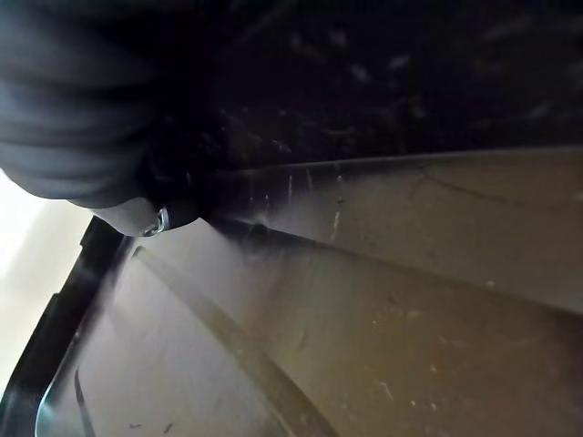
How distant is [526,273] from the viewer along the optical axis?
4.0 centimetres

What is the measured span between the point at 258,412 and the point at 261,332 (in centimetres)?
1.7

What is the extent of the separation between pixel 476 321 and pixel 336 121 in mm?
44

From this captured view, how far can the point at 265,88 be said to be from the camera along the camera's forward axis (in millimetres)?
63

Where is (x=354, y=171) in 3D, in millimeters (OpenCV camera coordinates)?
(17, -14, 65)

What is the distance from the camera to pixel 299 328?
2.50 inches

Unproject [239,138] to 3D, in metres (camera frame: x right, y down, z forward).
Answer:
(-0.011, -0.026, 0.081)

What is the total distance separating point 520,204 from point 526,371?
0.02 metres

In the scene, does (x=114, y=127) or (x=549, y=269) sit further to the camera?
(x=114, y=127)

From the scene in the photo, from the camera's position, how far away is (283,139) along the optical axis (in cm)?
7.3

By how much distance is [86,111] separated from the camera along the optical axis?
5.8 centimetres

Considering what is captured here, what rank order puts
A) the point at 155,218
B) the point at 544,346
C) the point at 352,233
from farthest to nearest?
the point at 155,218 > the point at 352,233 > the point at 544,346

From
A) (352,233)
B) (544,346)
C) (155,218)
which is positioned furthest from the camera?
(155,218)

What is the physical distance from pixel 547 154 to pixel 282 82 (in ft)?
0.15

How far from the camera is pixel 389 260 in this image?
0.175 ft

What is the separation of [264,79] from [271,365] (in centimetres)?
6.3

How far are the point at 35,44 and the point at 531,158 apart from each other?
0.08 m

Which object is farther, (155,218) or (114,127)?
(155,218)

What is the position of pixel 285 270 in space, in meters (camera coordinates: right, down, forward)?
(0.002, 0.010, 0.071)

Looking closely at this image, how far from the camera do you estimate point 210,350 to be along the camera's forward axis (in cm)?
8.1

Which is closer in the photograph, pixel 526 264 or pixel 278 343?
pixel 526 264

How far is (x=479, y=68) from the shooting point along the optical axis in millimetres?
42

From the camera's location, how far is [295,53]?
0.175 feet
